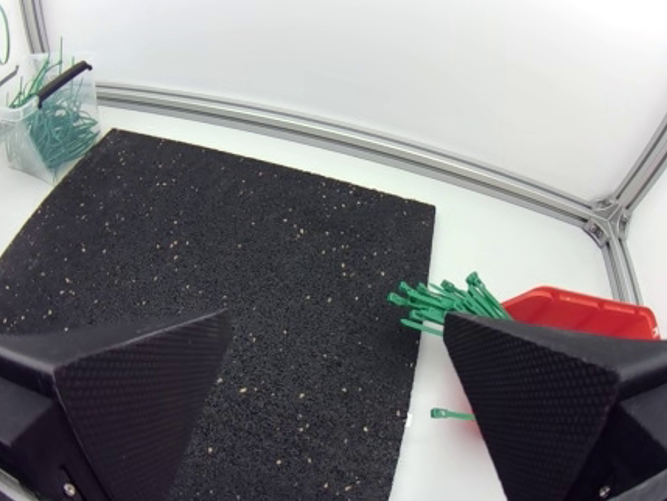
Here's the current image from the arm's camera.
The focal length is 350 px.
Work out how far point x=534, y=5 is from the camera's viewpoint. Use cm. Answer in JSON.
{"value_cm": 33.8}

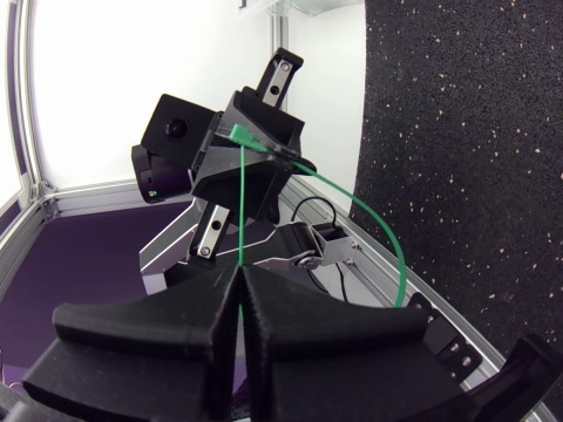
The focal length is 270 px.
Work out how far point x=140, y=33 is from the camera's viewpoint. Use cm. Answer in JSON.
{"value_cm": 51.6}

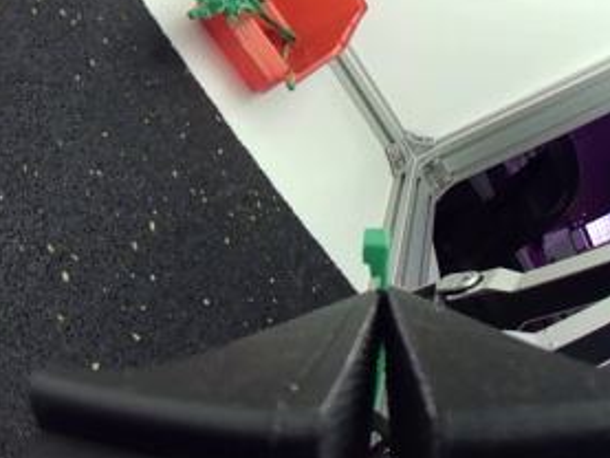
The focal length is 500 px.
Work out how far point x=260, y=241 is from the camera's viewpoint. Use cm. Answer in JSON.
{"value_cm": 47.3}

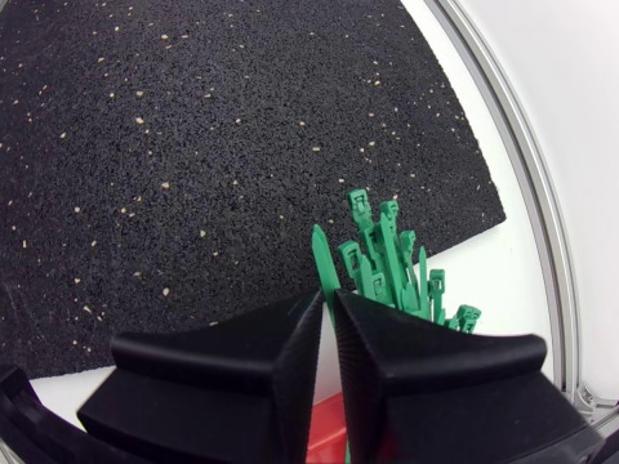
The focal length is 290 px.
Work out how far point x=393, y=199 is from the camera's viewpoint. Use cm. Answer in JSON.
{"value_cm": 23.4}

